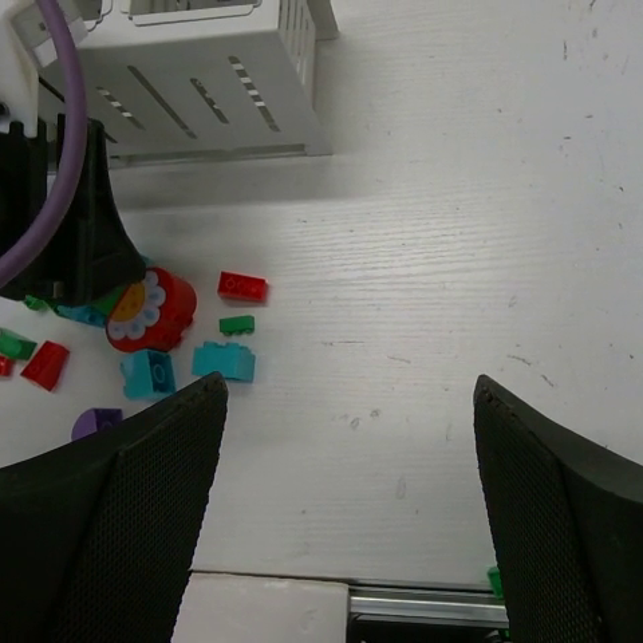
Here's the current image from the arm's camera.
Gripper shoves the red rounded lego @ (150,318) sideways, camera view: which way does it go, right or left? left
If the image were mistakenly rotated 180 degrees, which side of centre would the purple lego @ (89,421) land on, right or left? right
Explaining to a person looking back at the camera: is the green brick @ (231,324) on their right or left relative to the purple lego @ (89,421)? left
